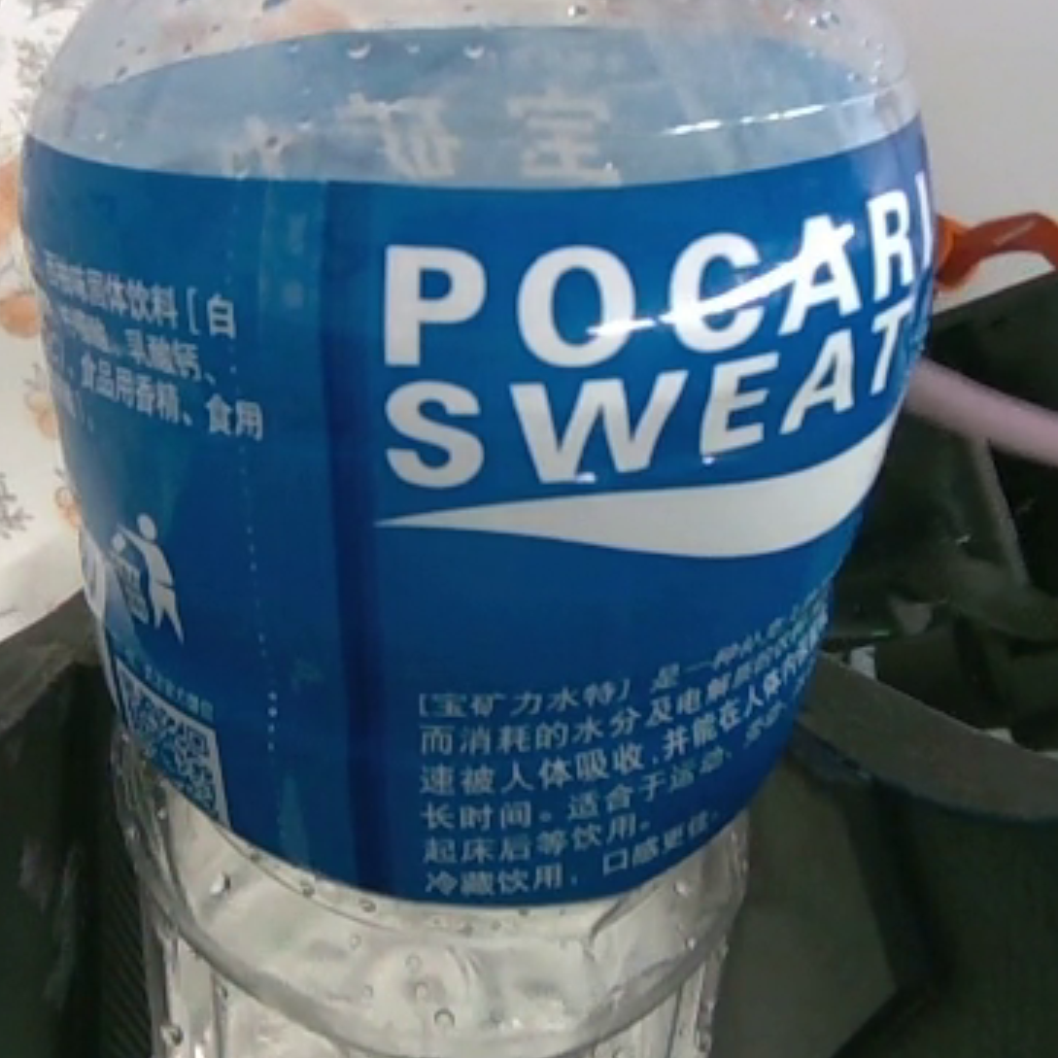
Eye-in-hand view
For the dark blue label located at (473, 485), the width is 2 inches.
